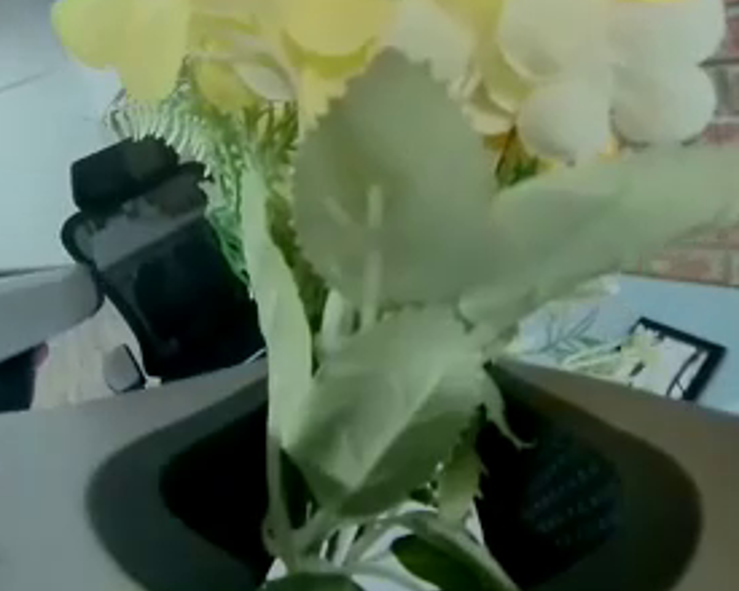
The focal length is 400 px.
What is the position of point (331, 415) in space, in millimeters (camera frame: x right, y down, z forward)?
(-8, 26, 92)

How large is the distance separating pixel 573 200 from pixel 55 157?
3.68m

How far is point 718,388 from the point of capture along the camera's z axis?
352 millimetres

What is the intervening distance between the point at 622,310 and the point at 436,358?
1.687 ft

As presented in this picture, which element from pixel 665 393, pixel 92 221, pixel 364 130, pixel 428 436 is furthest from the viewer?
pixel 92 221

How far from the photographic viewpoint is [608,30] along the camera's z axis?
0.06 m

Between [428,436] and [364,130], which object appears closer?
[364,130]

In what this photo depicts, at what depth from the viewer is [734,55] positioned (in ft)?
0.86

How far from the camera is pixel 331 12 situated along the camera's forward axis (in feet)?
0.21

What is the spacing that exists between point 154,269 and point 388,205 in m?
1.35

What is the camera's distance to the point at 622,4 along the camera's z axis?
0.178ft

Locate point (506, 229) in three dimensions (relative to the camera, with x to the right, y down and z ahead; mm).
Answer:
(25, -11, 72)

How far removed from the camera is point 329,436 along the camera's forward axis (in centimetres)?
9.3

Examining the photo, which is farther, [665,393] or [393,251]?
[665,393]

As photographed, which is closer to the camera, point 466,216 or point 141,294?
point 466,216

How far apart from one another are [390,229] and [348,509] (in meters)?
0.07

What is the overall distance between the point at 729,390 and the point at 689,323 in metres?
0.11

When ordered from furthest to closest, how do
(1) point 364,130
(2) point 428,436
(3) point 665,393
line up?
(3) point 665,393 > (2) point 428,436 > (1) point 364,130

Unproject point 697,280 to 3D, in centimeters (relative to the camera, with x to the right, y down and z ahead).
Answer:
(43.4, 1.0, 45.9)

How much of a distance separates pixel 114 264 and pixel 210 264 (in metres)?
0.30

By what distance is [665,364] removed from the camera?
1.306 ft

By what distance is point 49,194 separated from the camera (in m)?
2.67

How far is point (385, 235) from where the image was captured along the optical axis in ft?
0.25
